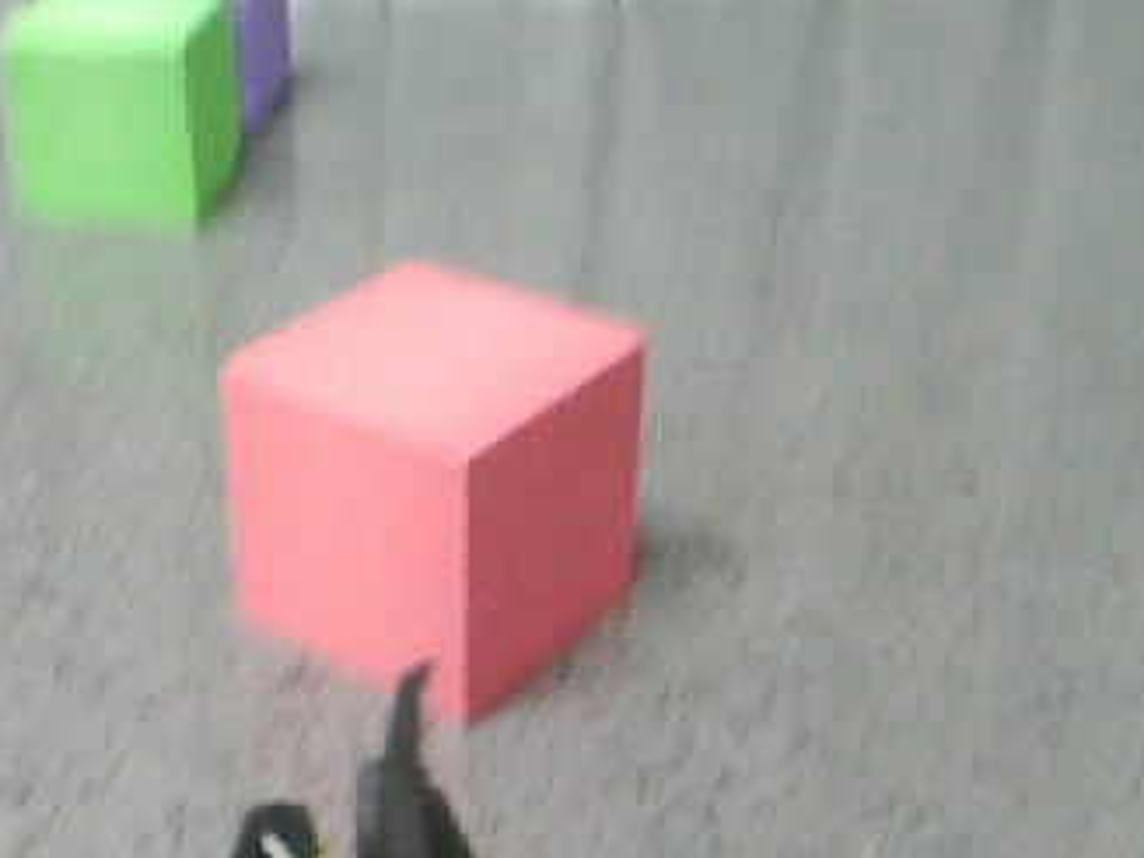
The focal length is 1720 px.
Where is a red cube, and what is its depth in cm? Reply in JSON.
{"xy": [435, 436], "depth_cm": 31.3}
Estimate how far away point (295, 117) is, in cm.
64.6
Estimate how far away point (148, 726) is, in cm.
33.9
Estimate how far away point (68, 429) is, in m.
0.448
